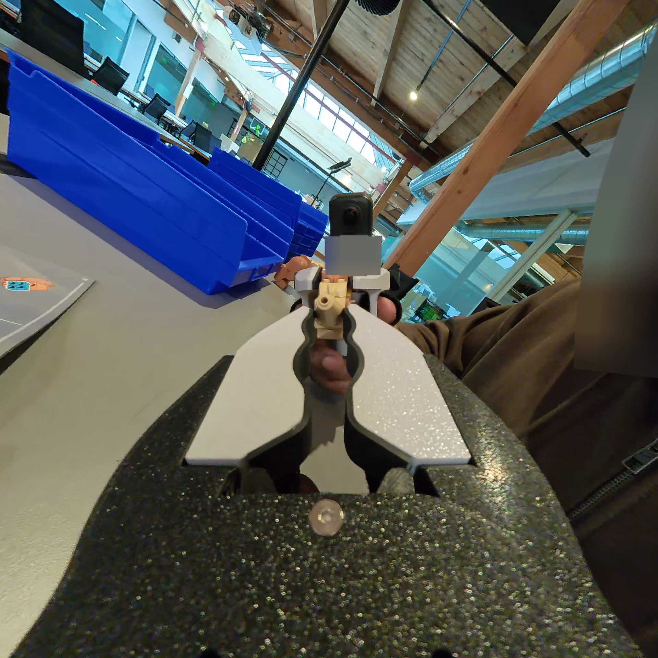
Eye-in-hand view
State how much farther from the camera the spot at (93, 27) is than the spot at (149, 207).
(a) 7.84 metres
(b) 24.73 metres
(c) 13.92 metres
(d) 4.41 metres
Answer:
(d) 4.41 metres
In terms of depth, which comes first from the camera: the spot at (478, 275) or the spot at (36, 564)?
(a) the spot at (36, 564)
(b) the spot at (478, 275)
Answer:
(a) the spot at (36, 564)
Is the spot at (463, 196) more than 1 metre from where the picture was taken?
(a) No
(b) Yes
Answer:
(b) Yes
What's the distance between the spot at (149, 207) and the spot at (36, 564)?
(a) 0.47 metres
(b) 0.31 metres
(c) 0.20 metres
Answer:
(b) 0.31 metres
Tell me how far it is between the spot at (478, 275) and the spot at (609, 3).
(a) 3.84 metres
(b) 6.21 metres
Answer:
(a) 3.84 metres
